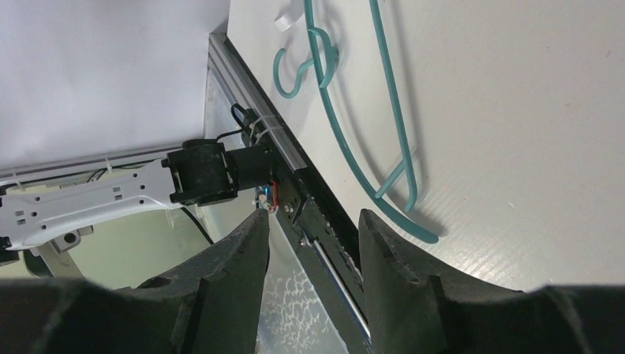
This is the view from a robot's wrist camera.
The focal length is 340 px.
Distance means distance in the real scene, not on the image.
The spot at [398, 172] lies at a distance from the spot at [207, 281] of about 25cm.
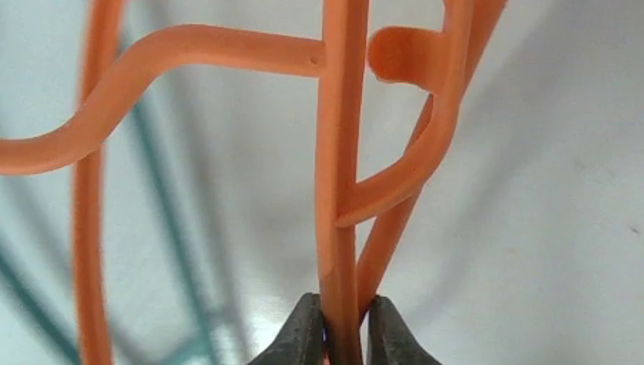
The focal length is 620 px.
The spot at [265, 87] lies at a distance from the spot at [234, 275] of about 7cm.
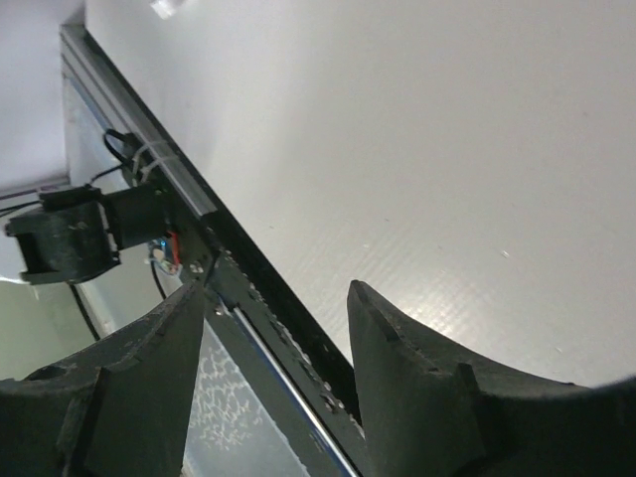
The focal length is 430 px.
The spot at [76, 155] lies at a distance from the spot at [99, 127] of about 15cm.
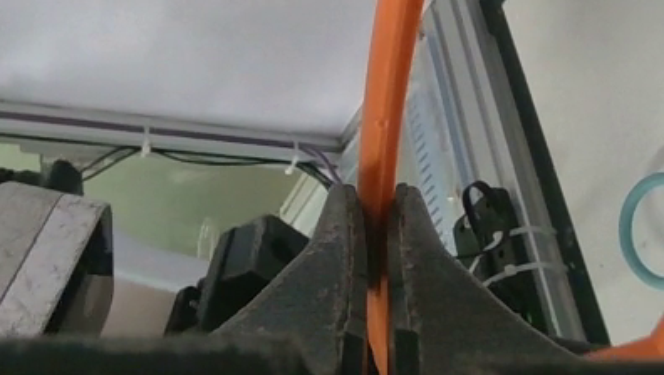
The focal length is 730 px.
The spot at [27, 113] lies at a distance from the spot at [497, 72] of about 46cm.
